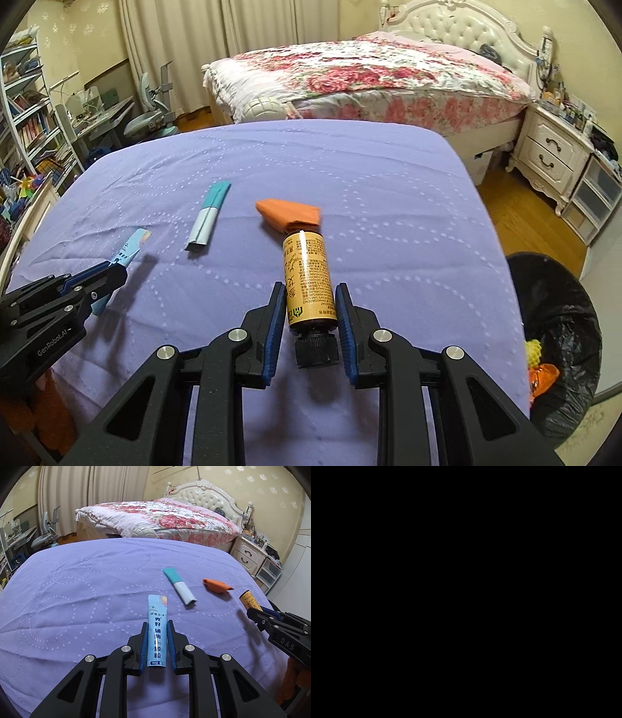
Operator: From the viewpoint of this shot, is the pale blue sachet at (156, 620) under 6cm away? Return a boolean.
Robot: false
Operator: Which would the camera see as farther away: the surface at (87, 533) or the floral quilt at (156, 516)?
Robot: surface at (87, 533)
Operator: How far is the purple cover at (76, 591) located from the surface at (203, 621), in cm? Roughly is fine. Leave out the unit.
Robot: 20
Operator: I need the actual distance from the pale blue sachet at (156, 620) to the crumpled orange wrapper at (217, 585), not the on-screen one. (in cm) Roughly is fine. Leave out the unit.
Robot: 13
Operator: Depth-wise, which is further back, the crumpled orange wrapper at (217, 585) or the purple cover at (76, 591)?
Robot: crumpled orange wrapper
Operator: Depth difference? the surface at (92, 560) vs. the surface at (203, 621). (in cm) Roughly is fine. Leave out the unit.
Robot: 8
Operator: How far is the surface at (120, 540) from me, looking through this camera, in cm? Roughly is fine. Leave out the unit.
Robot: 31
